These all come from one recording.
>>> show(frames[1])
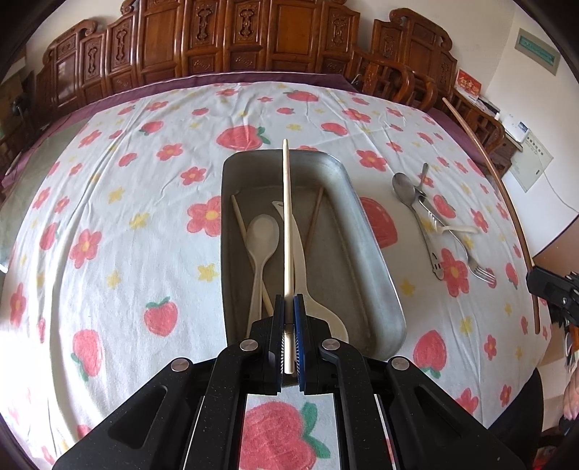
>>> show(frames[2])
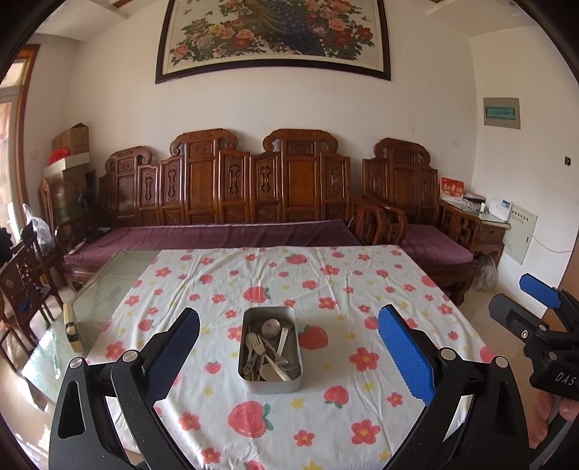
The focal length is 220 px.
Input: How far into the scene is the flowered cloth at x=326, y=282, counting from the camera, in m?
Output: 0.707 meters from the camera.
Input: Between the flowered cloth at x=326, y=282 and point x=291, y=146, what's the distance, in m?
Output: That's roughly 1.069 meters.
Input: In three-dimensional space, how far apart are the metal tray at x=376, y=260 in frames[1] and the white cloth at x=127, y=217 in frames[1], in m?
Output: 0.271 meters
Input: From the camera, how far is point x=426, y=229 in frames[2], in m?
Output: That's 1.406 meters.
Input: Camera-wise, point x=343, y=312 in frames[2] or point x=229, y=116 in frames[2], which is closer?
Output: Should be point x=343, y=312 in frames[2].
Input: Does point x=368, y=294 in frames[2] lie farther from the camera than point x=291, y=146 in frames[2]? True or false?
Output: False
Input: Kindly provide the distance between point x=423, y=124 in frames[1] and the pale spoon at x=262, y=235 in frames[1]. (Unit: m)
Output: approx 0.621 meters
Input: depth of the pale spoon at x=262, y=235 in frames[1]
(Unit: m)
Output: Its depth is about 0.202 meters.
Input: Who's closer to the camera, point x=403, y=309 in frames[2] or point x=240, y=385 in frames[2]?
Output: Point x=240, y=385 in frames[2] is in front.
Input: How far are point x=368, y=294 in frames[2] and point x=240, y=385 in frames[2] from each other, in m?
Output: Best guess: 0.456 meters.
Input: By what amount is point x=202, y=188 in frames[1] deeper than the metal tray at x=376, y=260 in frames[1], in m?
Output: Just about 0.079 meters.
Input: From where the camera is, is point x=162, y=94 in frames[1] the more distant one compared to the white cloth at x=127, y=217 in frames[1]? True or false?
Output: True
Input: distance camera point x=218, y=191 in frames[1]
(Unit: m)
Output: Around 0.247 meters.
